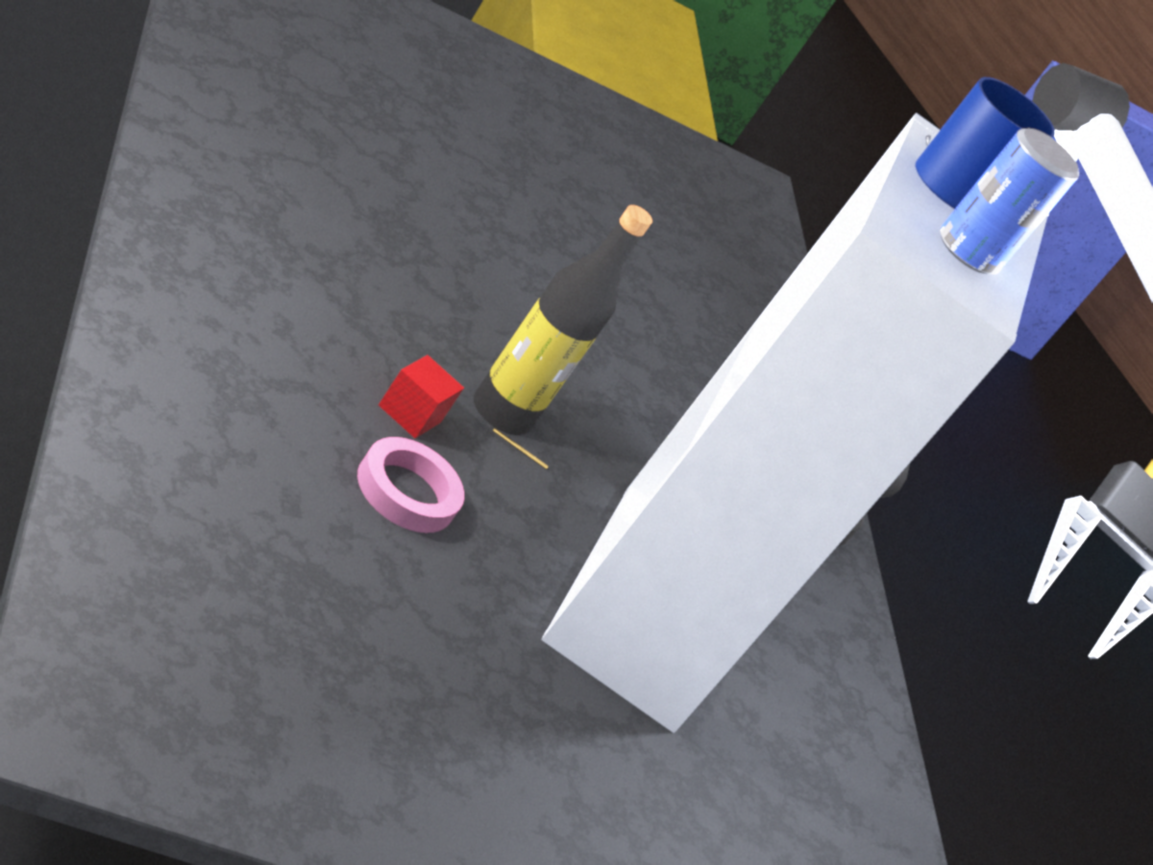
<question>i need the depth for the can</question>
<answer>~5.9 ft.</answer>
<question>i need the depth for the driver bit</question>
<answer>~7.5 ft.</answer>
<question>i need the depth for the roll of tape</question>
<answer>~6.8 ft.</answer>
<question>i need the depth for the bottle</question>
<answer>~7.2 ft.</answer>
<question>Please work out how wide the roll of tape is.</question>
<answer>~0.4 ft.</answer>
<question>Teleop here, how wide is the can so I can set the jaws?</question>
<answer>~0.2 ft.</answer>
